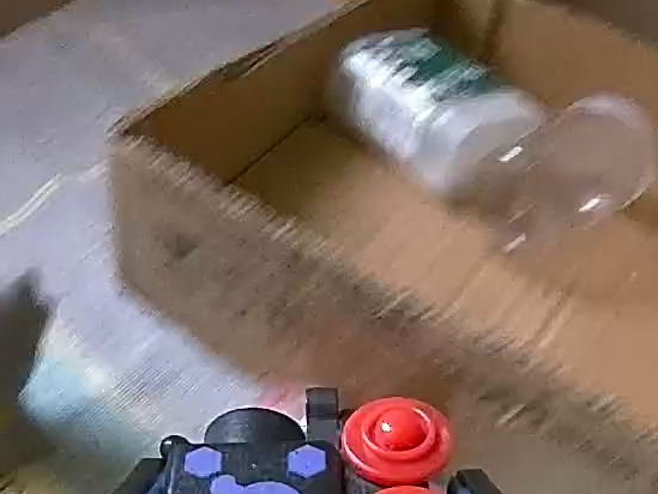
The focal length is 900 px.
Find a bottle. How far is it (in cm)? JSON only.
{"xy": [474, 139], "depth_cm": 37.9}
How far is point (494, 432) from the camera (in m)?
0.275
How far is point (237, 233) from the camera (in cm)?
29.7
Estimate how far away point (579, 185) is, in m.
0.411
